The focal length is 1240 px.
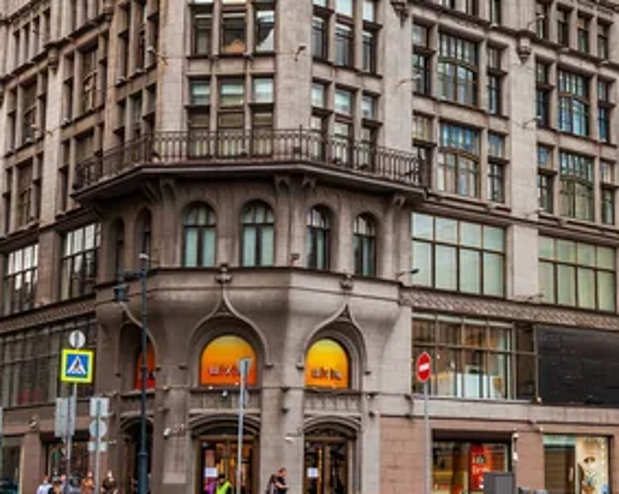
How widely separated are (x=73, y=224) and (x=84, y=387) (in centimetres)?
655

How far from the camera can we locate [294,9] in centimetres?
4134

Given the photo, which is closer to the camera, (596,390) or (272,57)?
(272,57)

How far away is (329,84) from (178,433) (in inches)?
495

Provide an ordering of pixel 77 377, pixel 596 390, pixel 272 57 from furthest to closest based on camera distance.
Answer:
pixel 596 390 → pixel 272 57 → pixel 77 377

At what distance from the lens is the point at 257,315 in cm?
3953

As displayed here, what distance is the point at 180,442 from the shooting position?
39485mm

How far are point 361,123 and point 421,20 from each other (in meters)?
5.92

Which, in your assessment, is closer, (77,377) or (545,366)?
(77,377)

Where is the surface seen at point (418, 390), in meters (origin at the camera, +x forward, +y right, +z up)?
(43.75, 3.85, -5.02)

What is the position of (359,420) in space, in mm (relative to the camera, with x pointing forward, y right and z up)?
(41289, 1671, -5734)

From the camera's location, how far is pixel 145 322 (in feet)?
125

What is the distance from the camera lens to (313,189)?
40.3 meters

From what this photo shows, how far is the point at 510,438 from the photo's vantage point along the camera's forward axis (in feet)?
153

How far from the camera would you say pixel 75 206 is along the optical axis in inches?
1920

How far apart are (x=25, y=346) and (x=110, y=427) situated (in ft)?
33.7

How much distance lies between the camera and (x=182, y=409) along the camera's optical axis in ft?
130

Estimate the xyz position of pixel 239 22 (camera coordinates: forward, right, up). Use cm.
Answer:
(4186, -238, 763)

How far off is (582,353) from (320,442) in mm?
13609

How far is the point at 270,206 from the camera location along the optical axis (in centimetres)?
4027

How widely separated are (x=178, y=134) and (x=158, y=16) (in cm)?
488

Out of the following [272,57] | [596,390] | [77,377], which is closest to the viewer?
[77,377]

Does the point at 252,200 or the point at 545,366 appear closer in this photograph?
the point at 252,200
